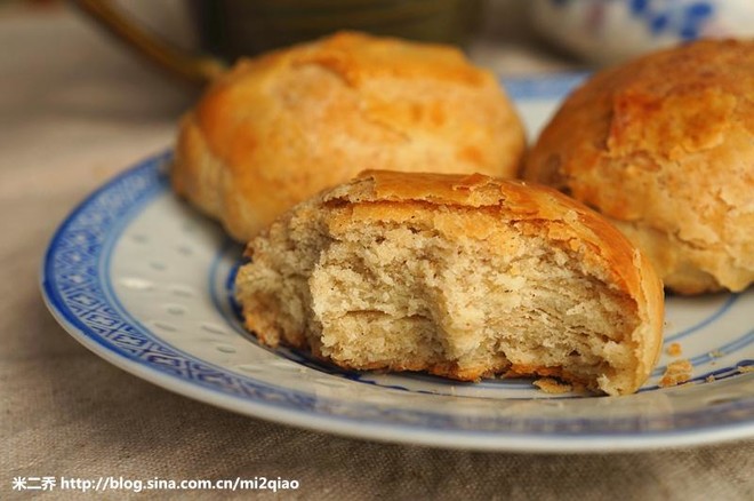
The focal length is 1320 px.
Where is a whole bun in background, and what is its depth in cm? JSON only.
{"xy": [339, 125], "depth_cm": 24.3}
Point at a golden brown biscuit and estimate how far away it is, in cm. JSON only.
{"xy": [455, 281], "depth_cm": 19.6}
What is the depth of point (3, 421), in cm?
20.7
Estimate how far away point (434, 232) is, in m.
0.196
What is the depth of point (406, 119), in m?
0.244
